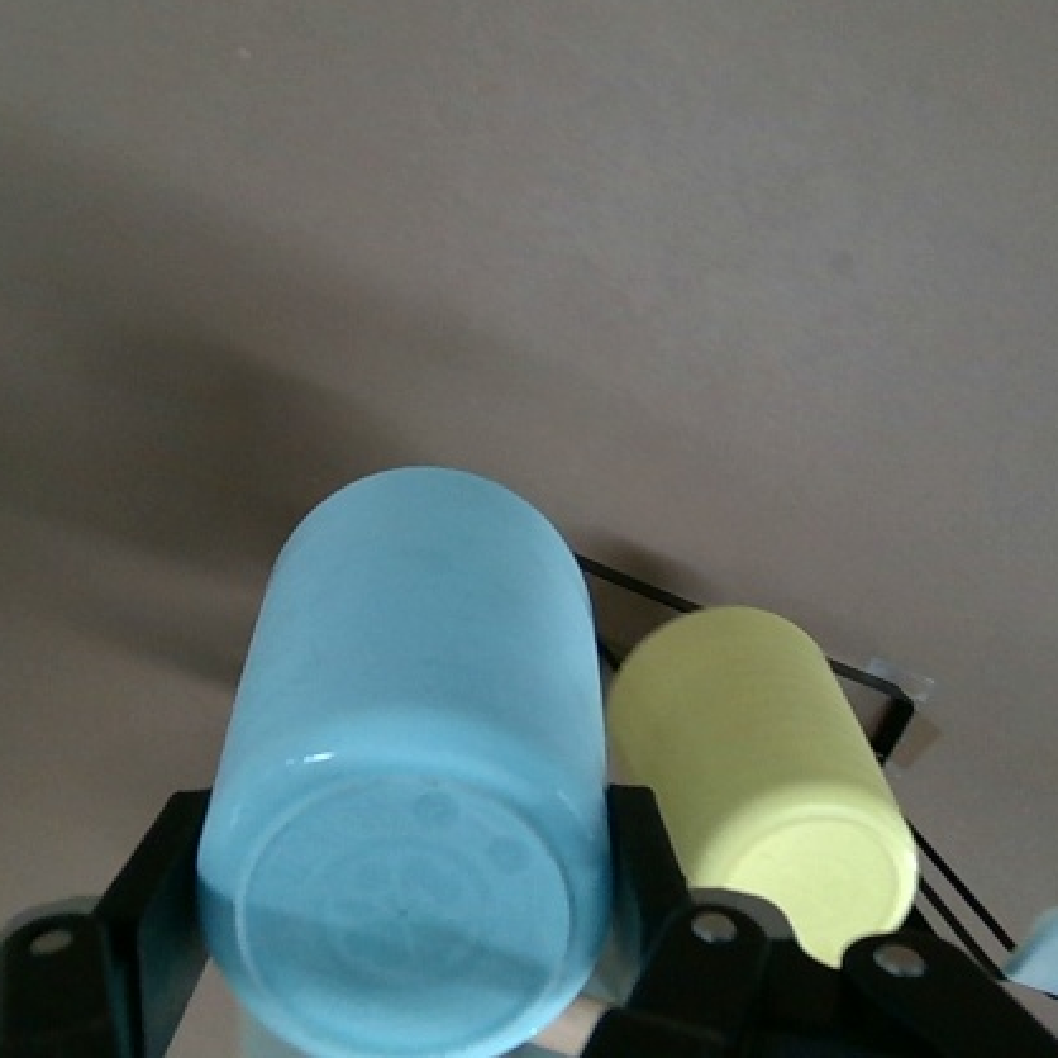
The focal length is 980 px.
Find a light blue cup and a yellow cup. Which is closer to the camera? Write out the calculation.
Light blue cup: pixel (403, 854), depth: about 12.6 cm
Yellow cup: pixel (730, 715), depth: about 27.4 cm
Depths: 12.6 < 27.4
Closer to the camera: light blue cup
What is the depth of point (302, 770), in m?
0.12
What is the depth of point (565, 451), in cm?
37.6
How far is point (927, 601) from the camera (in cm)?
40.3
